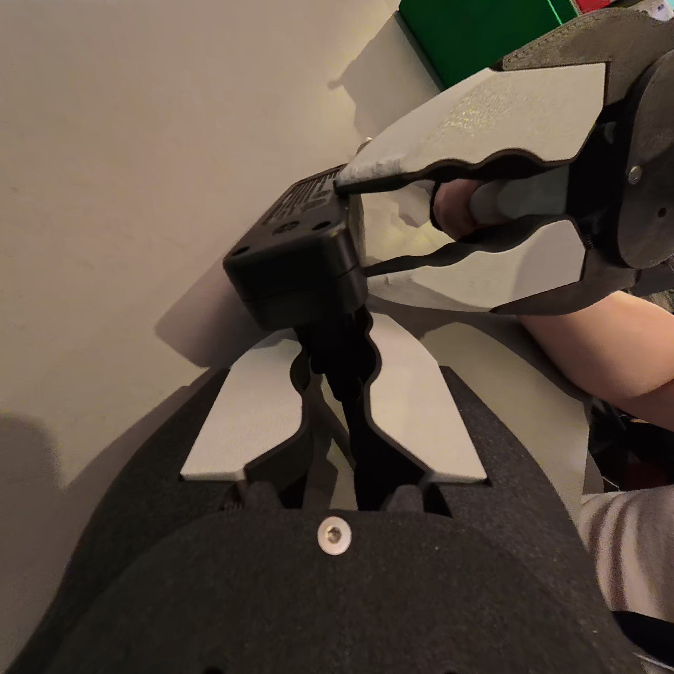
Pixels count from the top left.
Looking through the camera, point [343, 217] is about 79 mm away.
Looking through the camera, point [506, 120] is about 89 mm away.
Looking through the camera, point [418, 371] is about 93 mm away.
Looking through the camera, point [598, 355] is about 274 mm away.
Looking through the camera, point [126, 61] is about 144 mm away.
